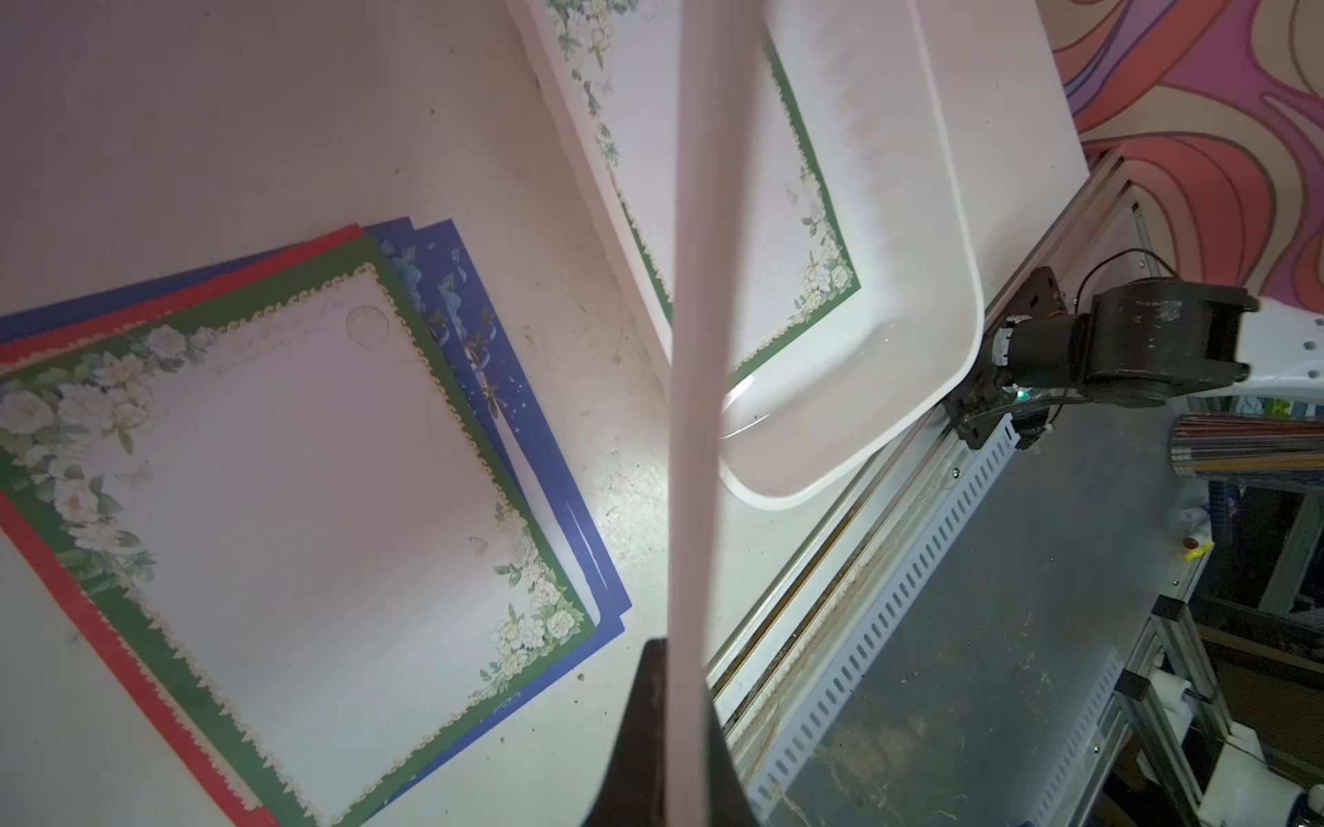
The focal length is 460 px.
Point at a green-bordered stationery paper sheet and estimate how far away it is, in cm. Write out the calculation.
Location: (264, 486)
Edges: (162, 318), (425, 763)
Span in pixels = √((425 - 162)² + (763 - 318)²) = 517 px
Real span ≈ 24.8 cm
Depth = focal length · real span / span in pixels = 460 · 24.8 / 517 = 22.1 cm
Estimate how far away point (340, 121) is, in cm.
23.3
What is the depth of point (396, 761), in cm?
25.4
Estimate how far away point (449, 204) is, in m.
0.254
